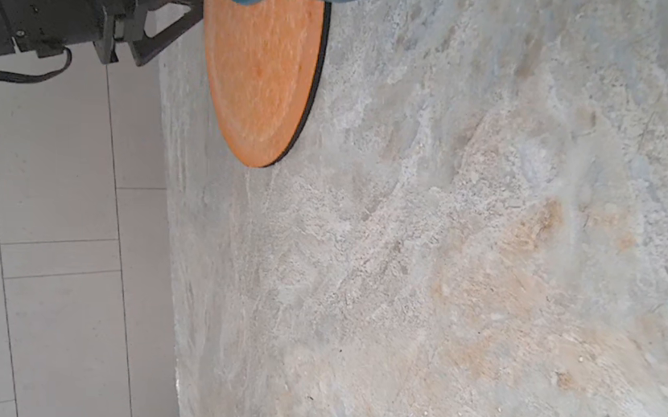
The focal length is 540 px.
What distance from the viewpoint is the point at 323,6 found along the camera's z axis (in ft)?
1.183

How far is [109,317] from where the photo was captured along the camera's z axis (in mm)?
763

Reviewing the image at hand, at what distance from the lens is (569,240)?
0.204 meters

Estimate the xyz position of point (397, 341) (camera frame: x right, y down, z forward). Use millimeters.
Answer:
(38, 73, 306)

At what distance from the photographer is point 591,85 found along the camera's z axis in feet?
0.642

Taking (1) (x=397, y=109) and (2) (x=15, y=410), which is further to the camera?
(2) (x=15, y=410)

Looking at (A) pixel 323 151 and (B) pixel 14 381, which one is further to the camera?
(B) pixel 14 381

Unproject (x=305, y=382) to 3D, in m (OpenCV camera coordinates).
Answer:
(-0.019, 0.126, 0.410)

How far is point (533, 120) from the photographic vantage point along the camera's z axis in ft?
0.720

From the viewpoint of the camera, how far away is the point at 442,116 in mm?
269

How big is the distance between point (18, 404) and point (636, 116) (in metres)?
0.776

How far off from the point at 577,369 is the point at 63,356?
70.5cm

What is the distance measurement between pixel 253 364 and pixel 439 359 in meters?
0.260

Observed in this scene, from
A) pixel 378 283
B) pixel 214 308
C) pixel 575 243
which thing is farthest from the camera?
pixel 214 308

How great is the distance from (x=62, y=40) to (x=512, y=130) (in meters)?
0.359

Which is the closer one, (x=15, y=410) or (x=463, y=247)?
(x=463, y=247)

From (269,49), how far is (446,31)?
190 mm

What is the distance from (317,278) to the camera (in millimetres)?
387

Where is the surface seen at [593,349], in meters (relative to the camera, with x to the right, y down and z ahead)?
(0.102, 0.052, 0.194)

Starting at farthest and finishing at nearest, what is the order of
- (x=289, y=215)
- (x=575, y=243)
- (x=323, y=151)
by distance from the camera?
(x=289, y=215)
(x=323, y=151)
(x=575, y=243)

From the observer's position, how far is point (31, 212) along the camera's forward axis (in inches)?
28.37

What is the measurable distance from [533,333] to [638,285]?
54 mm

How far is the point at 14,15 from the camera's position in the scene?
428mm
